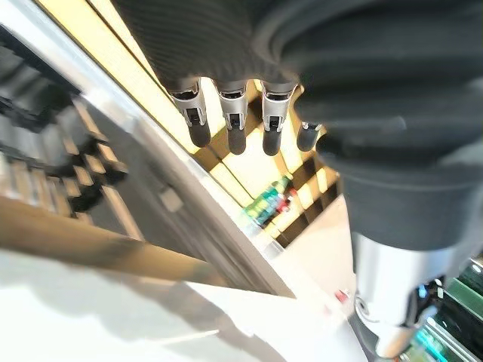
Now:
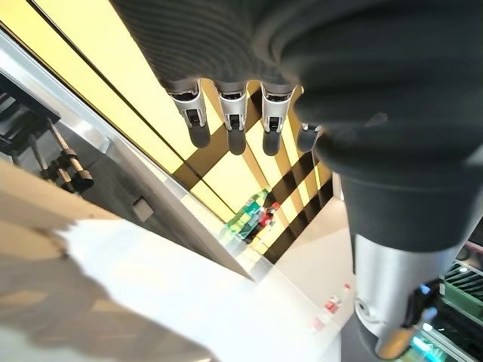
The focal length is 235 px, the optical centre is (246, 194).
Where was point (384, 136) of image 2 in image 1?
on the gripper
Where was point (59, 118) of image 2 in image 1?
[84, 93]
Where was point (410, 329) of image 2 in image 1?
on the gripper
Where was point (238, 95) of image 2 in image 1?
on the gripper
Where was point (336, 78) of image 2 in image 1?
on the gripper
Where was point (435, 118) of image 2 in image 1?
on the gripper
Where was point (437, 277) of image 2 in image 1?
on the gripper
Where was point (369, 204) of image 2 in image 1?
on the gripper
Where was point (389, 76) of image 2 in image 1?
on the gripper
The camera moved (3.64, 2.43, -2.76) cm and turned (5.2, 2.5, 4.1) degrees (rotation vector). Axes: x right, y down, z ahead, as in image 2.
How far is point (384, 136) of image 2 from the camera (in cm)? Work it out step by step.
In image 1: it moves with the camera, so can't triangulate
Estimated depth ≈ 5.8 cm
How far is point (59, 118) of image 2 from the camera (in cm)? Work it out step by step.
In image 1: (84, 93)
Lens distortion: small
With the camera's turn undone = (84, 93) rotated by (-5.2, -2.5, -4.1) degrees = (68, 127)
Parallax in x = 68 - 59 = 9 px, too small to triangulate
Estimated depth ≈ 40.3 cm
